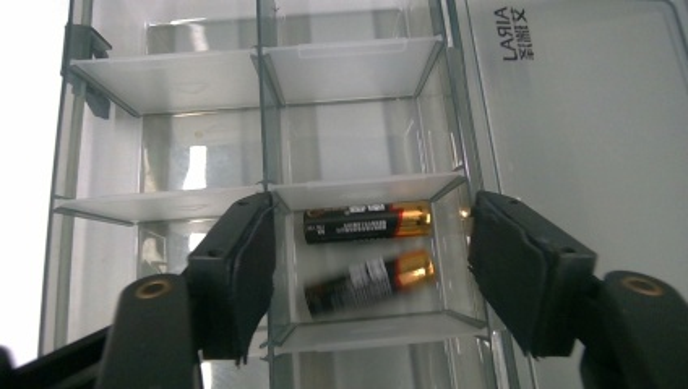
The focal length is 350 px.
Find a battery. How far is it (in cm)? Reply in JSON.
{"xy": [398, 219], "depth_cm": 13.6}
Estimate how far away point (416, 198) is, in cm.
13.6
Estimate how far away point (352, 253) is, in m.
0.147
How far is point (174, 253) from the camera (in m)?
0.146
